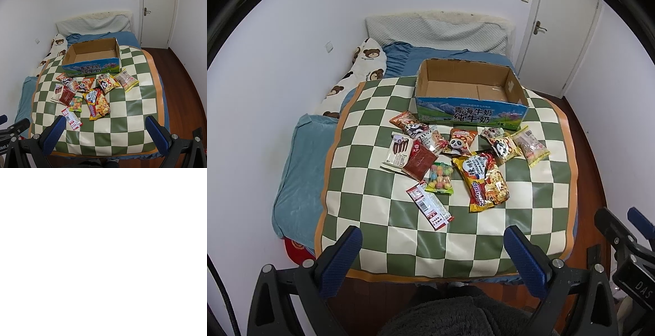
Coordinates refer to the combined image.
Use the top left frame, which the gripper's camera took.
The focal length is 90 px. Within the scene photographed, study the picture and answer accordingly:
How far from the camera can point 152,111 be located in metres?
0.414

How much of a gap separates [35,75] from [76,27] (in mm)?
1281

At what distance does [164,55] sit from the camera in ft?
6.104

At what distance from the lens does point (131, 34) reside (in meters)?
1.566

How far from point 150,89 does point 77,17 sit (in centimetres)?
188.2

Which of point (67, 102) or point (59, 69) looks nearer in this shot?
point (67, 102)

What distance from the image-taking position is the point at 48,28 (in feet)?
4.147

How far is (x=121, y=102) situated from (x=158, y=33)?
220.1cm

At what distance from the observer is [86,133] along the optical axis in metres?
0.425

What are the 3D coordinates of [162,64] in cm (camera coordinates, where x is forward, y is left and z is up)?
(167.4, -122.1, 41.3)

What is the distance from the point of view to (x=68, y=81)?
0.572m

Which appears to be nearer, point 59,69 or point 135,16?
point 59,69

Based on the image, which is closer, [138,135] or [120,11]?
[138,135]

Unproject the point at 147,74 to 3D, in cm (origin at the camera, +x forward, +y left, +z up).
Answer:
(50.4, -25.1, 5.8)

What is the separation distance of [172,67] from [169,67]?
3.73 inches

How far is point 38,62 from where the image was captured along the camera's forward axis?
3.730 feet

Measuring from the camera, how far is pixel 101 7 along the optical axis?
54.70 inches
